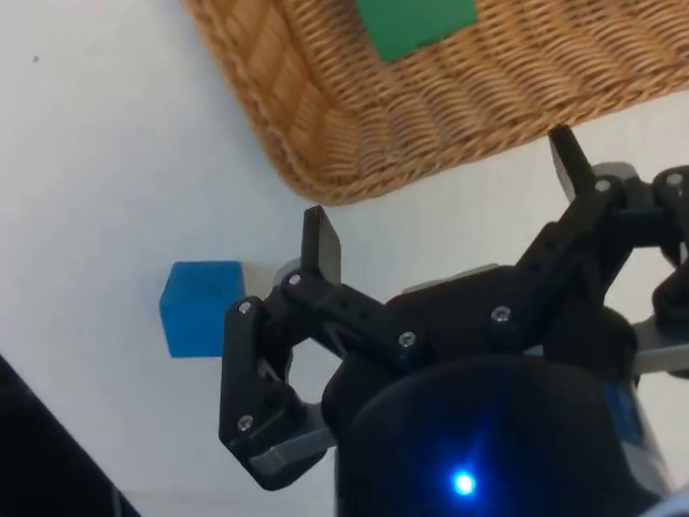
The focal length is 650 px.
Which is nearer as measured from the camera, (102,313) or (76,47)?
(76,47)

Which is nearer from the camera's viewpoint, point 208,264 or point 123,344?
point 208,264

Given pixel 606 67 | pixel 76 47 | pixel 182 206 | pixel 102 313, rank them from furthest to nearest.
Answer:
pixel 102 313 → pixel 182 206 → pixel 76 47 → pixel 606 67

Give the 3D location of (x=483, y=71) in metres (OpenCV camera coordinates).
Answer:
(0.077, -0.111, 0.368)

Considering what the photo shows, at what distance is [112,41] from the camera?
1.248 feet

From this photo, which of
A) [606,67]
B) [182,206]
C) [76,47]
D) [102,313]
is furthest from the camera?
[102,313]

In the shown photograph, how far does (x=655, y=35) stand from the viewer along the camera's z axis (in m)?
0.34

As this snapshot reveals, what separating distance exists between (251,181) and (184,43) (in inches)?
3.73

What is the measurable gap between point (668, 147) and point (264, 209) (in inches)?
10.40

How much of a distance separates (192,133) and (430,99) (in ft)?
0.49

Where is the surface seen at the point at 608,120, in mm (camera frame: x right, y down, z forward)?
(162, -93, 408)

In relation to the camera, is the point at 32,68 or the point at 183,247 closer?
the point at 32,68

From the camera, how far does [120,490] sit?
2.137 feet

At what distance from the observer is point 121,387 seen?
1.825 ft

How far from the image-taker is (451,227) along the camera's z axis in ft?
1.50

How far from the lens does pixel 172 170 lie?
0.43 m

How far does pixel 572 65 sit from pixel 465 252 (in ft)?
0.51

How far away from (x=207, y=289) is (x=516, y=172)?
221 mm

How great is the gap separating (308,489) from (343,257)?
0.931 ft

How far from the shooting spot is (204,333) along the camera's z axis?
1.479 feet

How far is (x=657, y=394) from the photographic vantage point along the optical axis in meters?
0.56

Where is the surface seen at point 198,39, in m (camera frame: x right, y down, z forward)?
(-0.085, -0.133, 0.379)

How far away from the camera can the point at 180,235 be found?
46.1 cm
